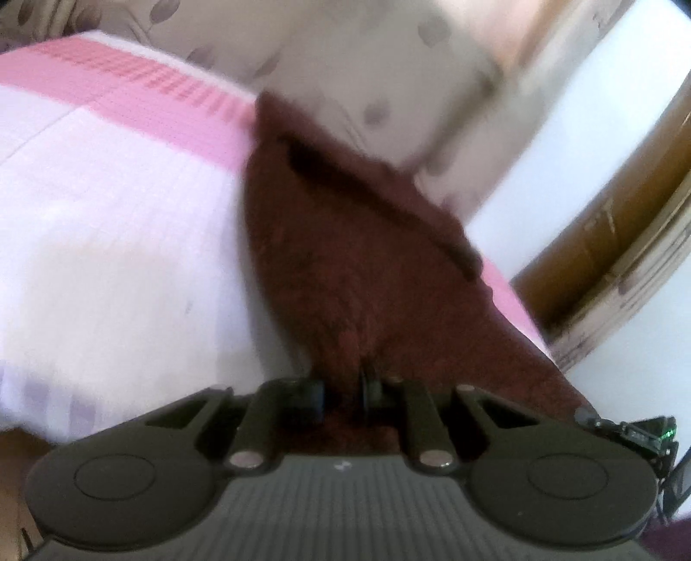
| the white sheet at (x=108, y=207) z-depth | 16.6 centimetres |
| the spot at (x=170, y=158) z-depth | 24.3 centimetres |
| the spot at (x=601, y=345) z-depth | 133.8 centimetres |
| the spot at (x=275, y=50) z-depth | 48.5 centimetres |
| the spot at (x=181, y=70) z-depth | 41.1 centimetres |
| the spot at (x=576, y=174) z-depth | 79.7 centimetres |
